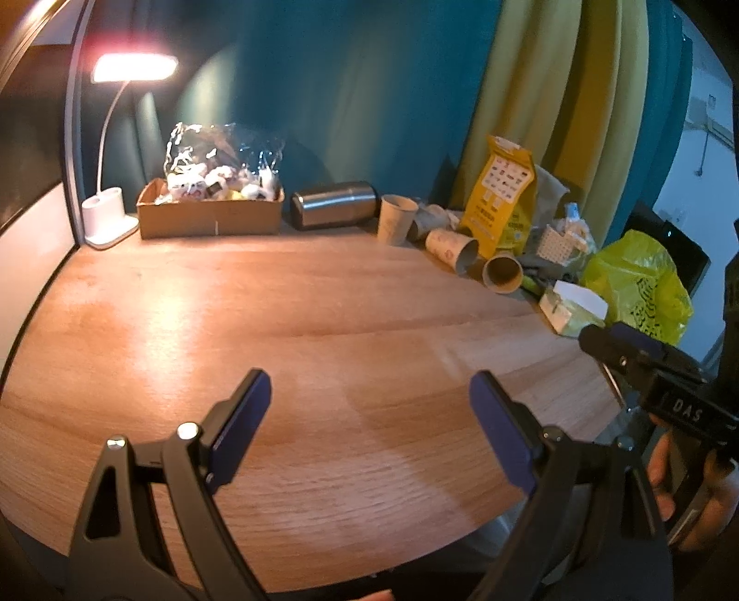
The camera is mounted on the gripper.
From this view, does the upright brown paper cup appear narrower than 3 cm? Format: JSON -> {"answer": false}
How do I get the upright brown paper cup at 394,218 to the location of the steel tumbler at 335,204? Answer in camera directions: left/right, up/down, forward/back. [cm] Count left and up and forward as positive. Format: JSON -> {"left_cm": 10.6, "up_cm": 2.8, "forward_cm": -0.4}
